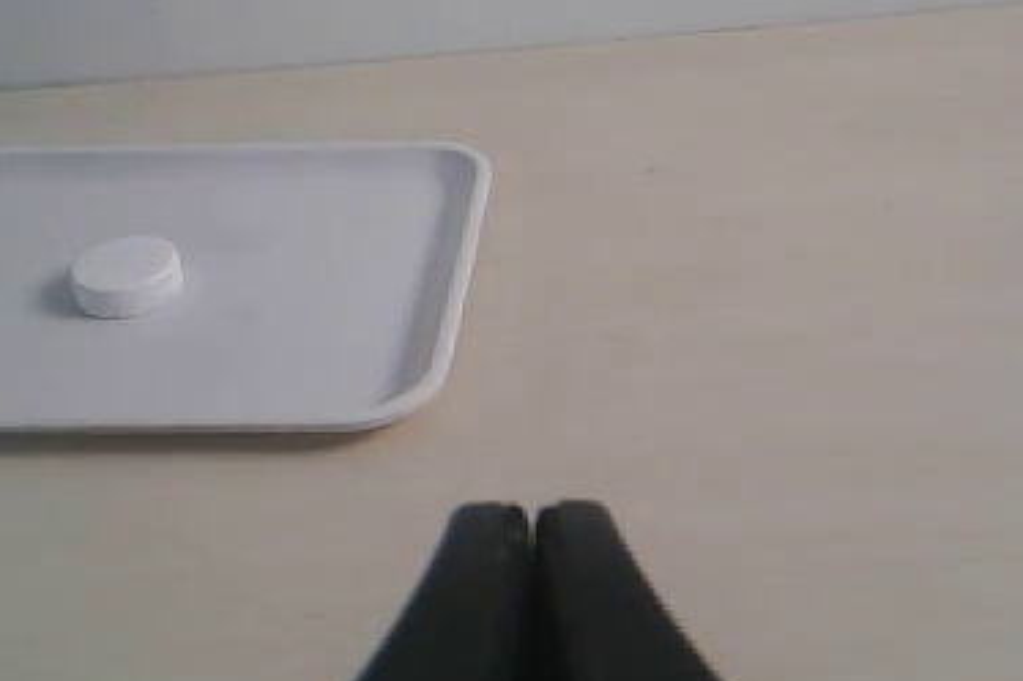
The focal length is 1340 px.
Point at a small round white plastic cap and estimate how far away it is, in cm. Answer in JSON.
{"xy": [127, 274], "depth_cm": 50.9}
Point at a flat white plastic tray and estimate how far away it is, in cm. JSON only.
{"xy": [332, 283], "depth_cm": 51.4}
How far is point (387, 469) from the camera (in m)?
0.422
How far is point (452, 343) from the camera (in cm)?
46.1
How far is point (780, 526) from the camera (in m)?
0.390
